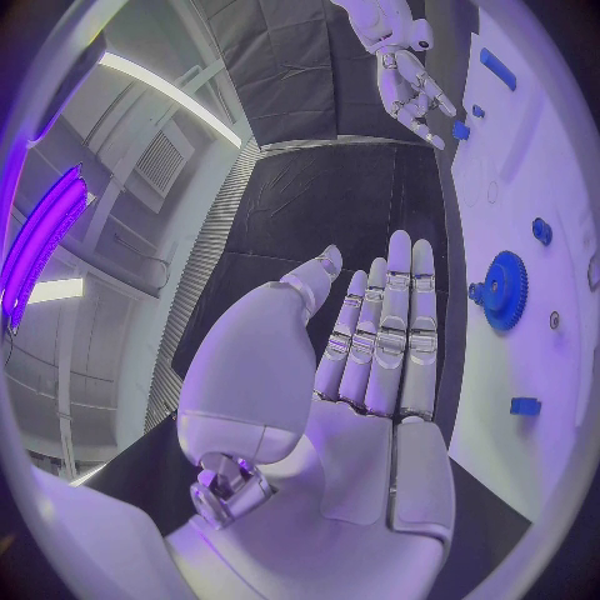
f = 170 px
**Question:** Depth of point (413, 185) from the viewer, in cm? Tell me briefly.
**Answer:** From the viewpoint of this photo, point (413, 185) is 64.0 cm away.

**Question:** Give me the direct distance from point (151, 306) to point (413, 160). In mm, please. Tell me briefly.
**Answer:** In the real scene, point (151, 306) and point (413, 160) are separated by 2126 mm, point to point.

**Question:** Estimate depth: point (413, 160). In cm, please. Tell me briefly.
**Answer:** Measured from the camera, point (413, 160) is 68.0 cm away.

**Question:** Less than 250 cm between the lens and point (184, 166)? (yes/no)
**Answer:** yes

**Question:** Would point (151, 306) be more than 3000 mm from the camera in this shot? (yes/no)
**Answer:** no

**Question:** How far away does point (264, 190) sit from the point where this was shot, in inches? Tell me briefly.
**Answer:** Point (264, 190) lies at roughly 40.0 in from the camera.

